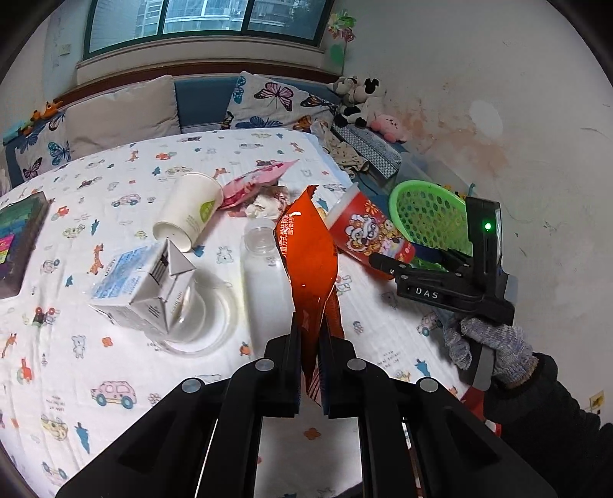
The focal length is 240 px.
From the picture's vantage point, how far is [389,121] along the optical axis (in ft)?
3.514

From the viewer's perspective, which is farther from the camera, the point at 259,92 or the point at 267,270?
the point at 259,92

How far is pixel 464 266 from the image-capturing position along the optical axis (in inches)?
8.47

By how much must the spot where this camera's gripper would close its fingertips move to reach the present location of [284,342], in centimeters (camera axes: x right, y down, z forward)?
(-0.9, 0.0, -3.6)

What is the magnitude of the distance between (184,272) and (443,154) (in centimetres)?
122.3

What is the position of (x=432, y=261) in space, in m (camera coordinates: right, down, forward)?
(0.169, 0.001, 0.284)

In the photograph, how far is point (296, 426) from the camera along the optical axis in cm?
17.2

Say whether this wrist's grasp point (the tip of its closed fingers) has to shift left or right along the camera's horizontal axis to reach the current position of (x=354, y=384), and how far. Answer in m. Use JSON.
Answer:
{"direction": "right", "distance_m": 0.017}

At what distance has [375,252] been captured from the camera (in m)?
0.263

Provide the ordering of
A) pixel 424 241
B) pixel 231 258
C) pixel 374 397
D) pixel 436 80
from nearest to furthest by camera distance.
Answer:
pixel 374 397
pixel 231 258
pixel 424 241
pixel 436 80

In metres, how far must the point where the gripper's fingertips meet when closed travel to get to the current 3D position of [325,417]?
0.123

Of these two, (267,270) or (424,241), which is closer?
(267,270)

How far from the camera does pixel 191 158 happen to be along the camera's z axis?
1.295ft

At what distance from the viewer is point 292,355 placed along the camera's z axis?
3.35 inches

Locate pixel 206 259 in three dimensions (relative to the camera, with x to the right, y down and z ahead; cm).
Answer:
(-11.7, -0.1, 26.1)

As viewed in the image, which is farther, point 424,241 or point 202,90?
point 202,90

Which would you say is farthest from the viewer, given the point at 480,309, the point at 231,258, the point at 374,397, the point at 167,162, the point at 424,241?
the point at 424,241

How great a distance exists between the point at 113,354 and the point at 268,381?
206mm

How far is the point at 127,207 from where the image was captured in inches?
11.09

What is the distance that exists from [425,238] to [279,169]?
0.446 m

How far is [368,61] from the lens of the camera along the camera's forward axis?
1.115 meters

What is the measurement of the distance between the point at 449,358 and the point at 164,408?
315mm

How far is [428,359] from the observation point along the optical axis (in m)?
0.243

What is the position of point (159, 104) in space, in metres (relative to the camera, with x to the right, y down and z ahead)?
(-0.673, -0.722, 0.749)

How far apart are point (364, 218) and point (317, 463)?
26.3 cm

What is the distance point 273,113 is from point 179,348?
117.3 cm

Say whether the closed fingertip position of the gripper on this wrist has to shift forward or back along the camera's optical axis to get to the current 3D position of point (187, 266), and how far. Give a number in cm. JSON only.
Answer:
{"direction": "forward", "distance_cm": 5.0}
